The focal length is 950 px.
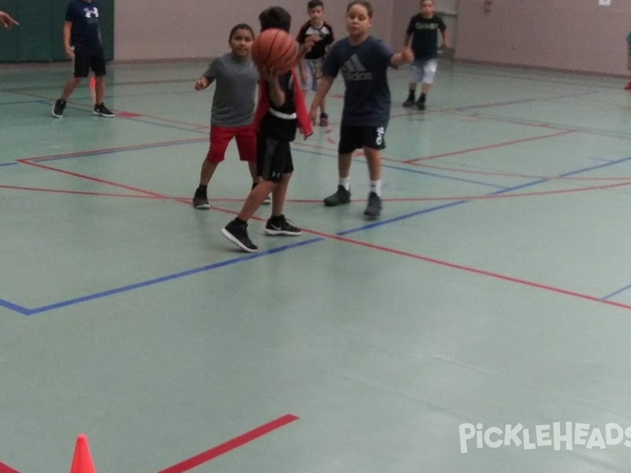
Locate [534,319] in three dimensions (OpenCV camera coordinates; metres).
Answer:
(1.18, 0.45, 5.12)

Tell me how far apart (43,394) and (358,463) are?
1.36m

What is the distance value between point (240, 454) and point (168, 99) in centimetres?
1114

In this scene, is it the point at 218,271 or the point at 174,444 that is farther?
the point at 218,271

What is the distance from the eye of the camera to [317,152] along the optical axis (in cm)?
1002

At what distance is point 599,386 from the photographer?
426cm

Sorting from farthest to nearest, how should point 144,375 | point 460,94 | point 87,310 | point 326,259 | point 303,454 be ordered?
point 460,94 > point 326,259 > point 87,310 > point 144,375 > point 303,454

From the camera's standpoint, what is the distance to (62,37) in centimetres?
1755

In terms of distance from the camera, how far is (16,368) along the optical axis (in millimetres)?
4157

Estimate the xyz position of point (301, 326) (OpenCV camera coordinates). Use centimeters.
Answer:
(-7, 46, 488)

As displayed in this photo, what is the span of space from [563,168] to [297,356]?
6.15m

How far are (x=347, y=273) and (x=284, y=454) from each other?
2.42 m

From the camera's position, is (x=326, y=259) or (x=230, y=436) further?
(x=326, y=259)

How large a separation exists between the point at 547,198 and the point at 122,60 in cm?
1276

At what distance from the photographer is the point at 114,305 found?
505 cm

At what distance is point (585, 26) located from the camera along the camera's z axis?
22.1m

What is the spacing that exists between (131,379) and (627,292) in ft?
10.1

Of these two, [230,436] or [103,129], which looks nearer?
[230,436]

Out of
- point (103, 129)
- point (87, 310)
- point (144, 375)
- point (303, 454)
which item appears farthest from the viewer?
point (103, 129)

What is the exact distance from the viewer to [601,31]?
21889mm

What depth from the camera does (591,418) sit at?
393 centimetres

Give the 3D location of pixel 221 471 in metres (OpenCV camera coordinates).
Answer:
(-0.33, 0.83, 3.36)

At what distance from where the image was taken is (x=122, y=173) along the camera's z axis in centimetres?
844
